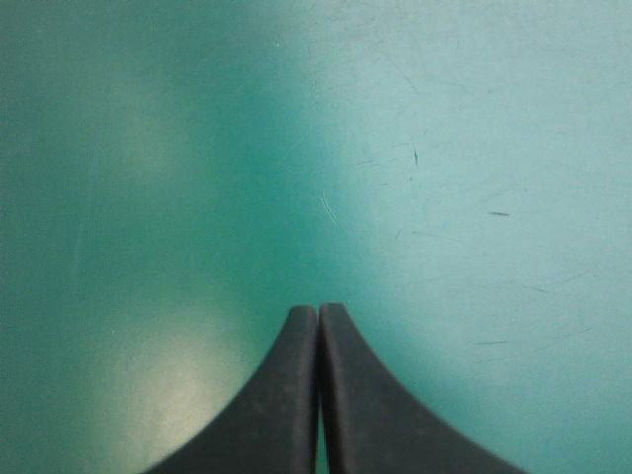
Which is closer to the camera if you compare the spot at <441, 415> and the spot at <47, 123>? Tell me briefly.
The spot at <441, 415> is in front.
camera to the spot at <303, 137> distance pls
Tell me briefly.
259 mm from the camera.
Tell me how far into the scene the spot at <258, 195> sits, measured from the camera. Tell me briefly.
Estimated at 255 mm.
What is the depth value of the spot at <329, 95>? Tell me briefly.
About 263 mm.
how far away is the spot at <329, 95> from the spot at <47, 123>
Tell me briefly.
approx 162 mm
What's the camera's distance to the spot at <133, 271>? Tell me briefly.
Looks like 254 mm.
Need depth of the spot at <175, 415> from the camera. Tell me briefly.
The camera is 234 mm from the spot at <175, 415>.
What's the distance between the spot at <258, 195> and the spot at <133, 271>? Tell me briefly.
Roughly 75 mm in a straight line.
